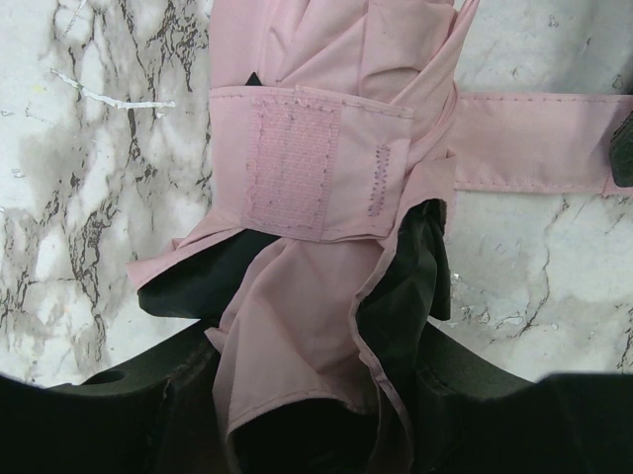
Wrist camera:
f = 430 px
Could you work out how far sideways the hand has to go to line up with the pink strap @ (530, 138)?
Right 6.6 cm.
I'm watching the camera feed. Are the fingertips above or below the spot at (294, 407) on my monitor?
Above.
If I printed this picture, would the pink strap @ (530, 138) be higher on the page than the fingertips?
Yes.
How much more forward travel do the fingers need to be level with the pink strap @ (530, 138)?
2.6 cm.
